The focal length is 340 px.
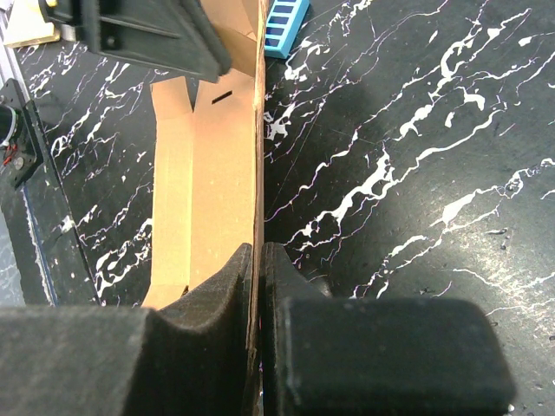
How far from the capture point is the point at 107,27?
221 mm

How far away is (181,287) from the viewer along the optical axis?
1.054 feet

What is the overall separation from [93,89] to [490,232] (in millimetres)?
484

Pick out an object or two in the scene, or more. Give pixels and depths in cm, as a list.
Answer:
- cardboard (212, 174): 31.8 cm

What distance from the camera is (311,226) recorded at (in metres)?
0.28

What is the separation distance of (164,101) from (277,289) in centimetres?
31.7

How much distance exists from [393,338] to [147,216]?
365 mm

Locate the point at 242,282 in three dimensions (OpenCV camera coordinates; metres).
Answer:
(-0.011, 0.022, 0.104)

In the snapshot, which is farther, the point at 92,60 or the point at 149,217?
the point at 92,60

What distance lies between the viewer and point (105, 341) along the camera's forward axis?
3.2 centimetres

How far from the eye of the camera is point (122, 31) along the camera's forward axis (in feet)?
0.74

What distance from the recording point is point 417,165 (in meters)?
0.25

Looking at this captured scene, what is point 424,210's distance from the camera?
0.787ft

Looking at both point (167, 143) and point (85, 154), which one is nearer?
point (167, 143)

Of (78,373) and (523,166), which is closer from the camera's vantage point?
(78,373)

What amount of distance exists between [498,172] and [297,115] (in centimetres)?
16.0

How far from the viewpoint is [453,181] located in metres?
0.23

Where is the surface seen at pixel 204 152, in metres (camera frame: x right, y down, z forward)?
(-0.071, -0.056, 0.329)
